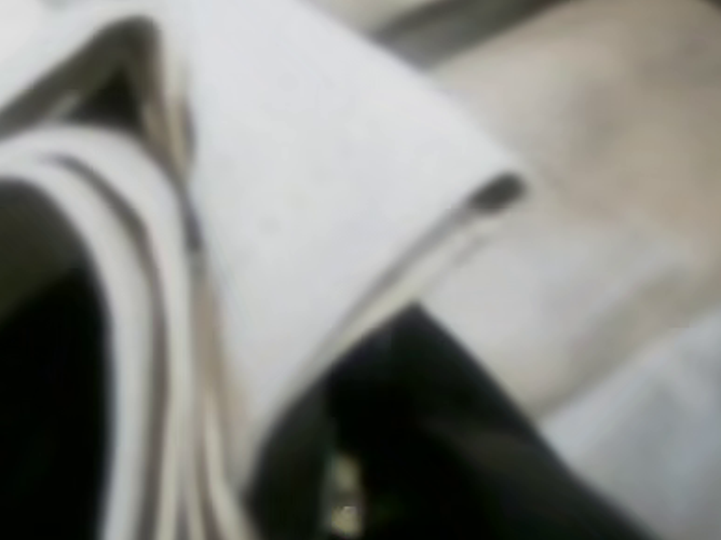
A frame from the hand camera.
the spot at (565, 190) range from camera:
0.14 m.
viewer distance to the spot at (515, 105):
0.14 m.
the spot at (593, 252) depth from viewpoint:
0.14 m.
